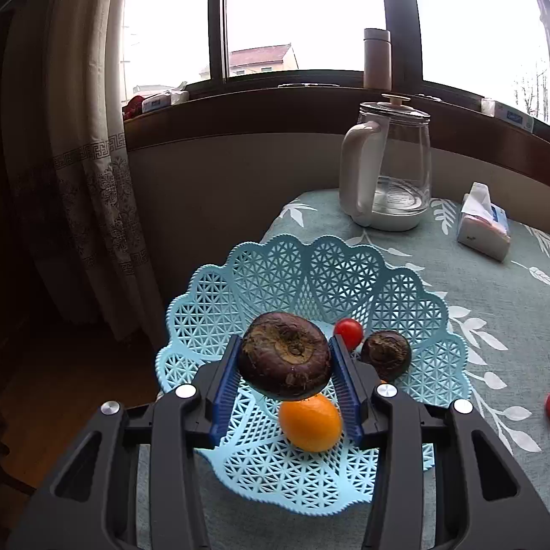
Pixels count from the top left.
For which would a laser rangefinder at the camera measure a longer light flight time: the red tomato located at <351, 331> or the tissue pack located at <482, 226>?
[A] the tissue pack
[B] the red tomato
A
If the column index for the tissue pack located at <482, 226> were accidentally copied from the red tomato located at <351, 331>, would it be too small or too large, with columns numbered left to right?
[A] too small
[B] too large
A
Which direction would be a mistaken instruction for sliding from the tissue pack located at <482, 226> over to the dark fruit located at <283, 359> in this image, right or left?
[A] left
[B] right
B
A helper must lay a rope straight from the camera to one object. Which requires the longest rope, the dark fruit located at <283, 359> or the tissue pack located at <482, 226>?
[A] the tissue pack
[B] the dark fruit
A
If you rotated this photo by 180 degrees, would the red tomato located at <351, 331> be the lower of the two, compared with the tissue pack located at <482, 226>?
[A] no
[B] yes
A
